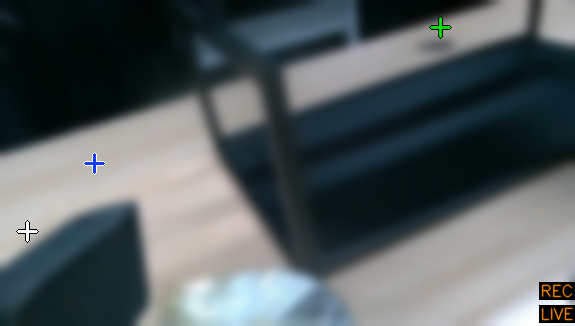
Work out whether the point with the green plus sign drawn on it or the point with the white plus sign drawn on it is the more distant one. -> The point with the green plus sign drawn on it
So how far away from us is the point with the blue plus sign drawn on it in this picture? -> Roughly 39.8 cm
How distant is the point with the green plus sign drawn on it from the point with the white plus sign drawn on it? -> Roughly 49.5 cm
